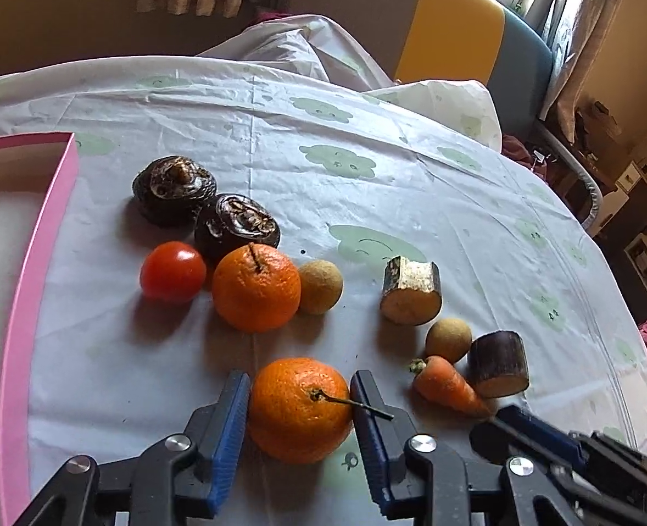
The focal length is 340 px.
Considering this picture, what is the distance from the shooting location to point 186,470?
0.211 feet

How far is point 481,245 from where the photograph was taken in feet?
0.89

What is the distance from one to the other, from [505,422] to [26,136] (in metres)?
0.32

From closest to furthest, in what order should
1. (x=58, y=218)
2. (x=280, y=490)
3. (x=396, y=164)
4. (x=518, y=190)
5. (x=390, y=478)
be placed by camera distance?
(x=390, y=478)
(x=280, y=490)
(x=58, y=218)
(x=396, y=164)
(x=518, y=190)

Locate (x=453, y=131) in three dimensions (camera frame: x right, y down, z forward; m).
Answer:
(0.196, -0.198, 0.454)

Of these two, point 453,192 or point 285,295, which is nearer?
point 285,295

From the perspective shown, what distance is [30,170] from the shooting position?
0.14m

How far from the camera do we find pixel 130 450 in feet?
0.32

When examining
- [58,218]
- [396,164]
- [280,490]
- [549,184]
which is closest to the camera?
[280,490]

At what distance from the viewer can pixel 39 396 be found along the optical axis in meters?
0.09

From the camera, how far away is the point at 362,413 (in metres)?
0.09

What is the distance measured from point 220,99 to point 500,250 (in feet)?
0.96

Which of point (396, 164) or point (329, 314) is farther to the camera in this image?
point (396, 164)

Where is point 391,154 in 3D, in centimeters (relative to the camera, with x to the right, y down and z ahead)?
(6.7, -10.7, 31.5)

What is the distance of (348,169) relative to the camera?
268 millimetres

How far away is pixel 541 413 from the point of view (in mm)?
175

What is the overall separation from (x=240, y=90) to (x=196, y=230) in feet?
0.69

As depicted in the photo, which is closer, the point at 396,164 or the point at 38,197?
the point at 38,197

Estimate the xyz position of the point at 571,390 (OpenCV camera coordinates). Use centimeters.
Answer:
(20.1, 9.5, 20.2)

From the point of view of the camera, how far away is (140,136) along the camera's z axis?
214 mm

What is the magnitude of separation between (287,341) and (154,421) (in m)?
0.07

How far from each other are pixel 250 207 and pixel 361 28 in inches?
36.02

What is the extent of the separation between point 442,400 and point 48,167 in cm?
26.1
